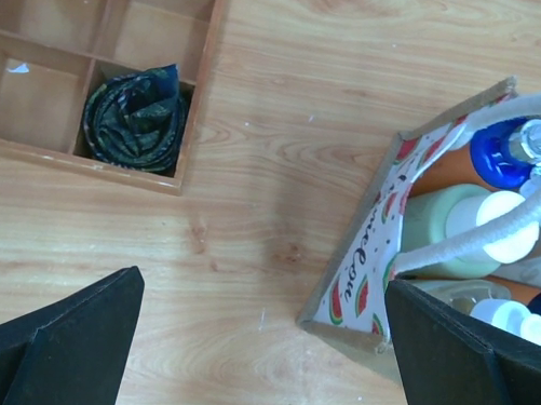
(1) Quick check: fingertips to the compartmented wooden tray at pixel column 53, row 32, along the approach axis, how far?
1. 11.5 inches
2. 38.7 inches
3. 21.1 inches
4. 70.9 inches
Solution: 1
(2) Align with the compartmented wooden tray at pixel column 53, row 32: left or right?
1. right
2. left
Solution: 2
